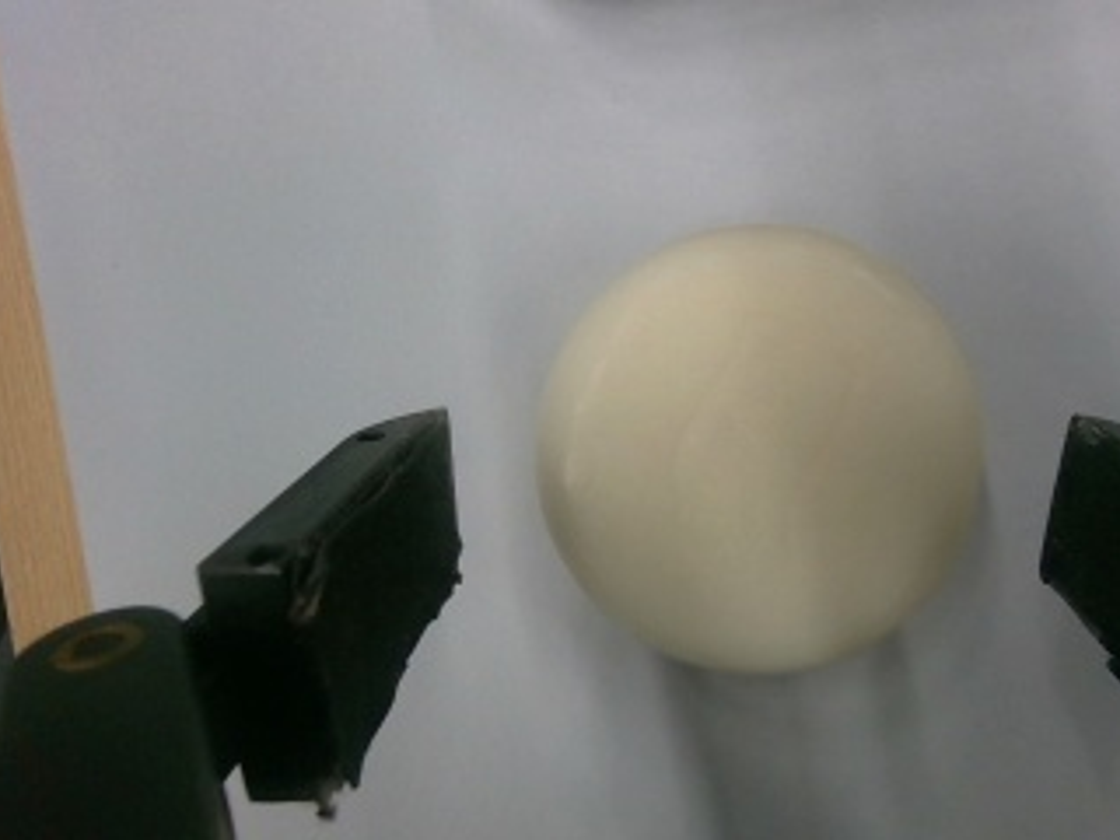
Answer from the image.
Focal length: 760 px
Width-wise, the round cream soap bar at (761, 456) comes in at 6 cm.
